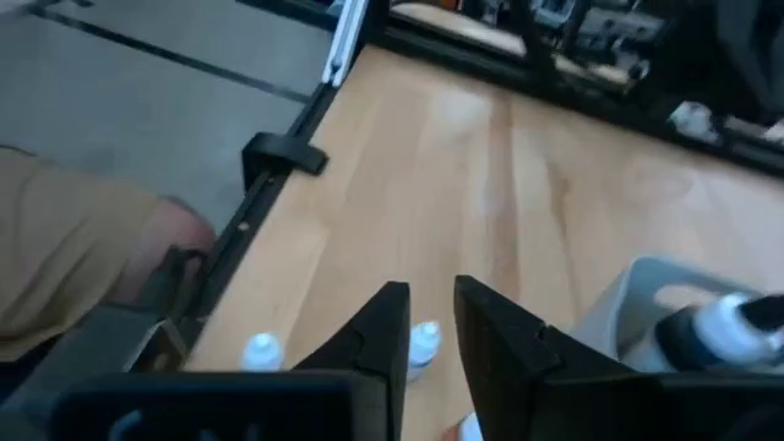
Input: Suppose this picture is shown in a mirrored, selfie-style preview. Does the small bottle at (425,332) appear on the left or right side of the white cap at (262,355)?
Output: left
Input: Scanning the picture right to left like Arabic text, which would you reach first, the small bottle at (425,332) or the white cap at (262,355)?
Output: the small bottle
